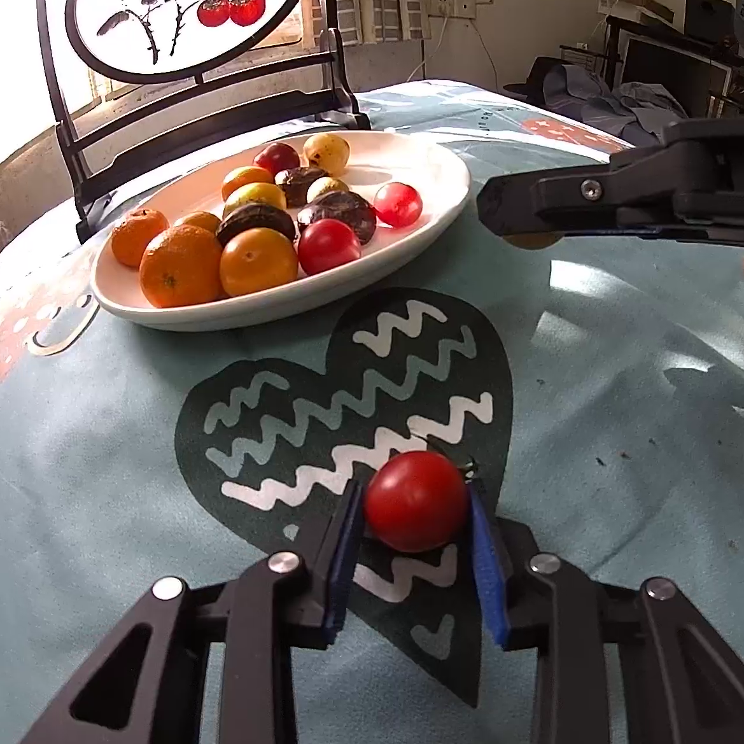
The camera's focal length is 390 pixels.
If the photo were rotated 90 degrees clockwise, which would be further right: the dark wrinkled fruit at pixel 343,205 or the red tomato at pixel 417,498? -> The dark wrinkled fruit.
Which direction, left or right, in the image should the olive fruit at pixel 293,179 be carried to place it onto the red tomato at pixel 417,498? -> Right.
